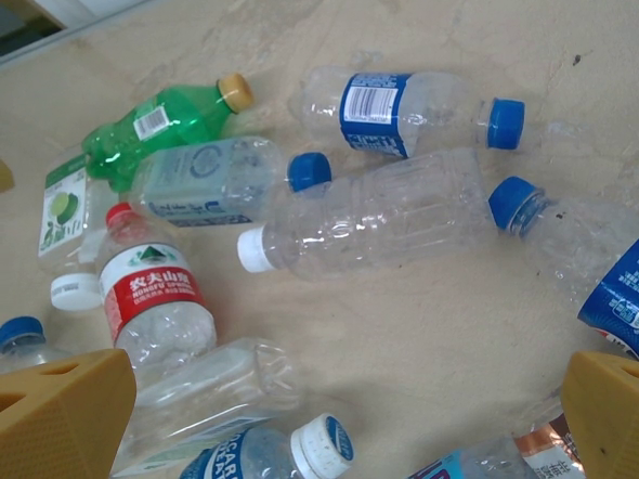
If a spotlight sweeping sideways lit the green bottle @ (186, 115) first and then the blue-labelled bottle @ (622, 270), which way was it moving, right or left?
Right.

Suppose a depth-based mist overlay is applied to the picture. Which of the blue-labelled bottle @ (622, 270) or the green bottle @ (186, 115) would be hidden more by the mist?
The green bottle.

If this photo were flipped vertically, which side would the green bottle @ (186, 115) be on, right or left?
Left.

Gripper yanks the blue-labelled bottle @ (622, 270) sideways, camera view: which way does it go, left or right?
Left.

With y measured upward from the image's bottom edge, which of the green bottle @ (186, 115) or the blue-labelled bottle @ (622, 270) comes first when sorting by y ascending?
The blue-labelled bottle.

Of the left or right border of the picture, which does the white cap @ (76, 292) sit nearer to?
Left.

